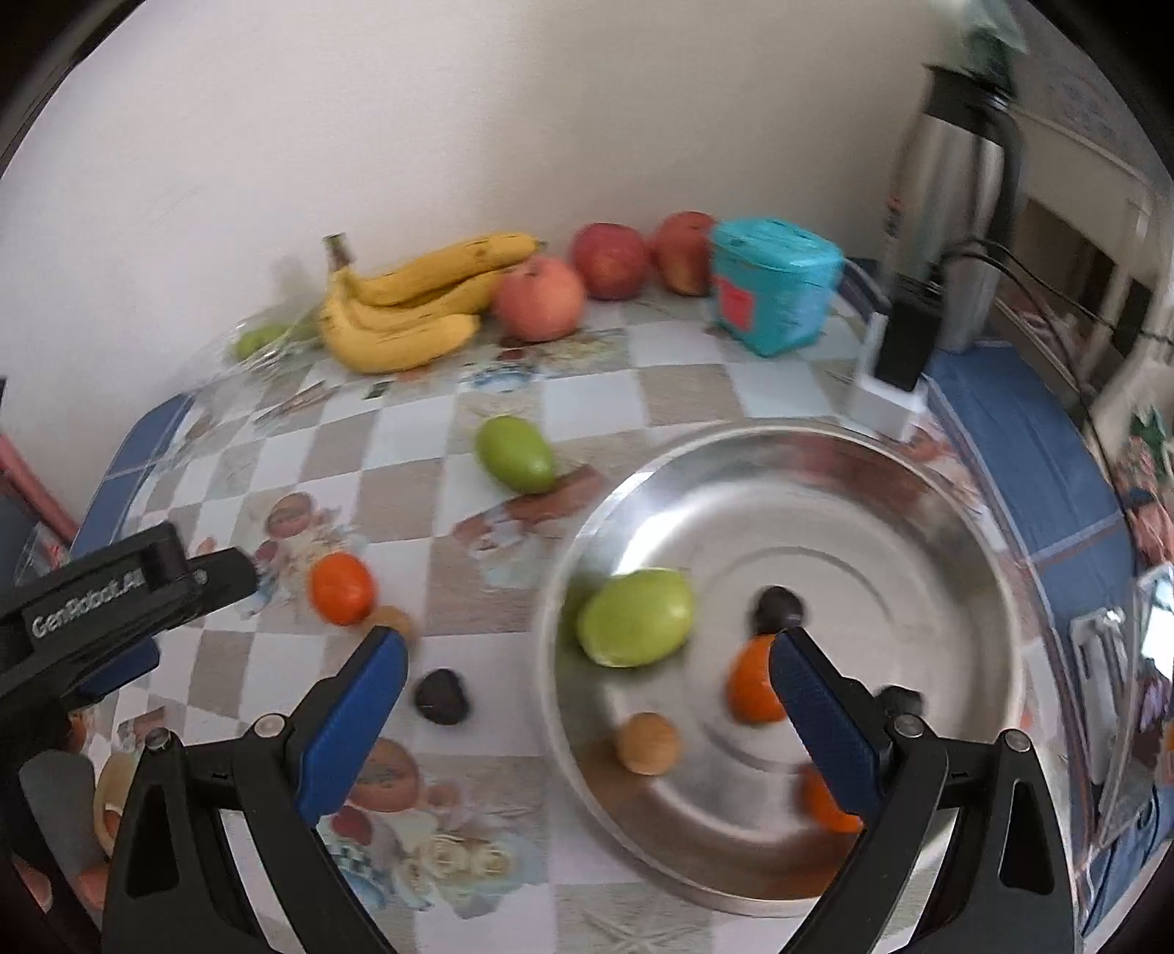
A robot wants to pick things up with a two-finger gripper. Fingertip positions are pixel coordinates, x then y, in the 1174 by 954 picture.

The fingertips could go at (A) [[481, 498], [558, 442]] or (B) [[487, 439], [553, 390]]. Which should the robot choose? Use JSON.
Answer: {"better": "A", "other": "finger_hits_object"}

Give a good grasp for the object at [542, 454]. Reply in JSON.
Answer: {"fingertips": [[483, 498], [555, 441]]}

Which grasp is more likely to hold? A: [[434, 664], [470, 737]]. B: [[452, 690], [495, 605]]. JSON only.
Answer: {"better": "A", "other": "finger_hits_object"}

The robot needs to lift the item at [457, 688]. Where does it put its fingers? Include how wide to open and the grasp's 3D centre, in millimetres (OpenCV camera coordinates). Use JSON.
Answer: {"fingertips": [[429, 743], [470, 657]], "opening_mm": 49, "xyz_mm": [-65, 93, 194]}

